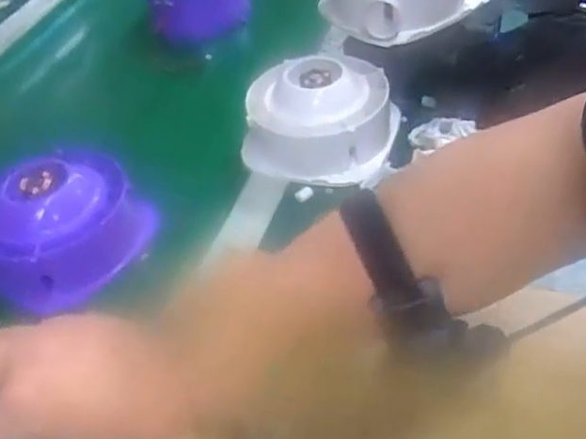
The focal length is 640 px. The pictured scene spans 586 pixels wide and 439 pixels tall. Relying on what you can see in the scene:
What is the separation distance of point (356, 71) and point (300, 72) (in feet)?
0.178

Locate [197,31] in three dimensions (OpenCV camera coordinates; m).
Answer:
(-0.116, -0.235, 0.810)

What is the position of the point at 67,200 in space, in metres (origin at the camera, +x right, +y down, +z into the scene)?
(-0.179, -0.015, 0.522)

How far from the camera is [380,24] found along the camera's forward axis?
58.4cm

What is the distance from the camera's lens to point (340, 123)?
54.4 cm

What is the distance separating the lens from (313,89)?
0.557 metres

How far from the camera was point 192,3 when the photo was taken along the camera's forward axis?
0.791m

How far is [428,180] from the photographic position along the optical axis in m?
0.317

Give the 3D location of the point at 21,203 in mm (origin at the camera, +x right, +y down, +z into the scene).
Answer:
(-212, -12, 515)

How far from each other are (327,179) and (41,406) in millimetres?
312

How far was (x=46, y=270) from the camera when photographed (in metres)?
0.493

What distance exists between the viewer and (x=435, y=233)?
12.13 inches

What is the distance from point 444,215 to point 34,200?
349 millimetres

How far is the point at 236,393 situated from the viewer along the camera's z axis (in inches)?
13.88

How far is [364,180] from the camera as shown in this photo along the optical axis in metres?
0.556
